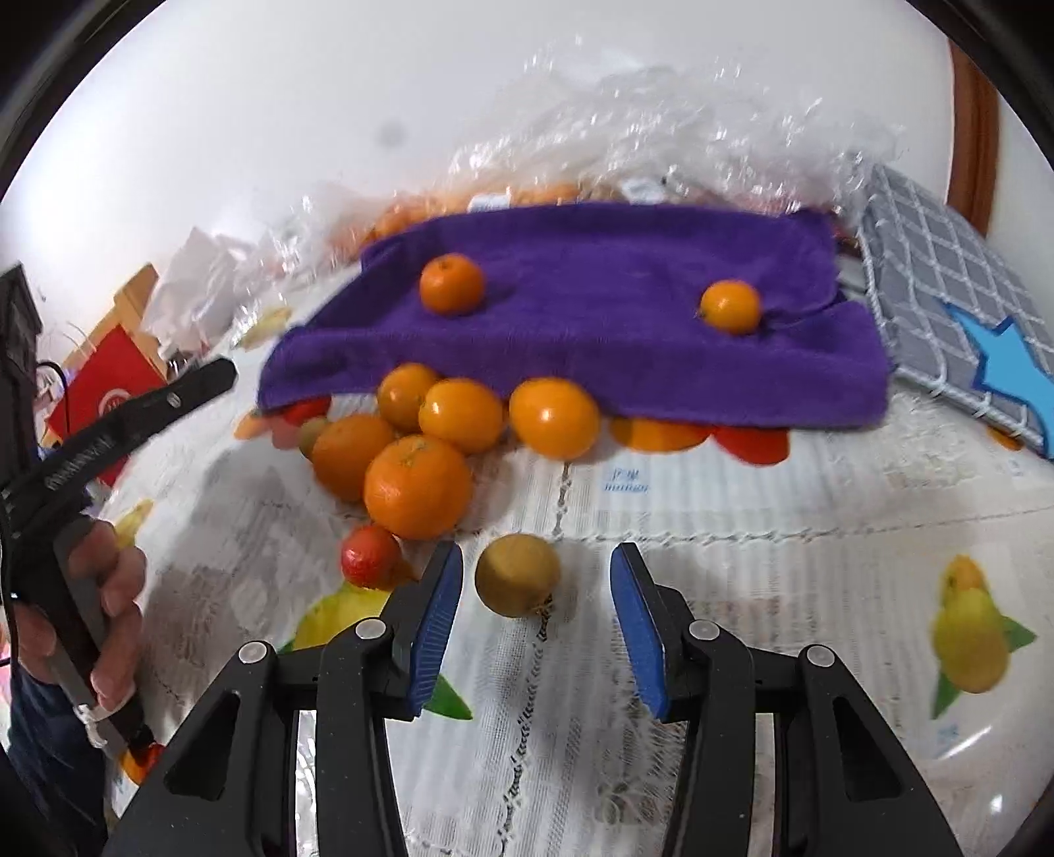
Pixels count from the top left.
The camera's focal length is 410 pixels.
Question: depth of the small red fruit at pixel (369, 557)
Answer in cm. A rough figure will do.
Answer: 13

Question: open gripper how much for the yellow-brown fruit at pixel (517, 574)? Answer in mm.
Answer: 24

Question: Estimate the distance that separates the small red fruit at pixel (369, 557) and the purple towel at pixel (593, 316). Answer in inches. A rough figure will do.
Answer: 7

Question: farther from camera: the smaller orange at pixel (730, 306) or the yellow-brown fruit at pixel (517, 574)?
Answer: smaller orange

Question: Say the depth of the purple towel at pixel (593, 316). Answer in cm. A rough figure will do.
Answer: 23

